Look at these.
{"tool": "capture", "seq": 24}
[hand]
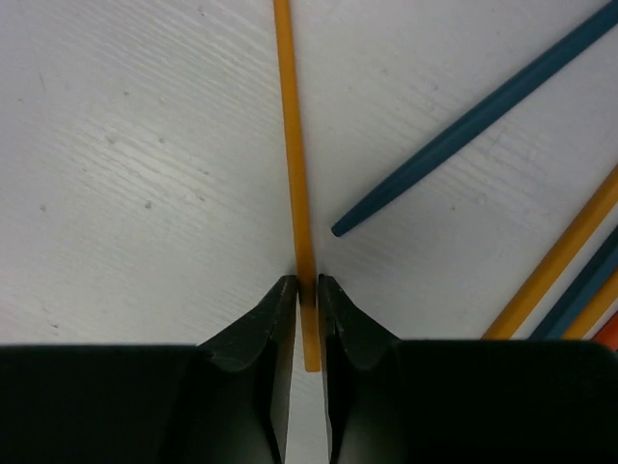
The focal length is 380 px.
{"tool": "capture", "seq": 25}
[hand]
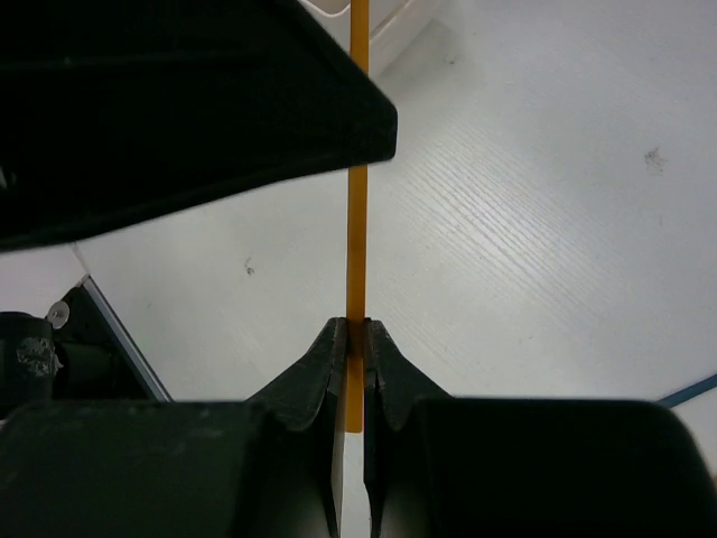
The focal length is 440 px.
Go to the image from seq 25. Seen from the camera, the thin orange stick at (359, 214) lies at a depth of 131 mm.
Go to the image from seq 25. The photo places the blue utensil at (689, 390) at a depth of 300 mm.
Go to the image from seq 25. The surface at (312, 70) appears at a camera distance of 85 mm.
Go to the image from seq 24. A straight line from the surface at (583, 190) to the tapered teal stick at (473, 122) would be 50 mm long.
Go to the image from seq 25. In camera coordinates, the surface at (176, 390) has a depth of 416 mm.
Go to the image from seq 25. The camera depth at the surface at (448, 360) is 352 mm.
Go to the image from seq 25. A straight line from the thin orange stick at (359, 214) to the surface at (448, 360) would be 250 mm long.
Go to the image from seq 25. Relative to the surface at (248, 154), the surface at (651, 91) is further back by 270 mm.
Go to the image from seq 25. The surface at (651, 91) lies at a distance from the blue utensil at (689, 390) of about 234 mm.
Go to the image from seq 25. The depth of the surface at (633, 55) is 365 mm.
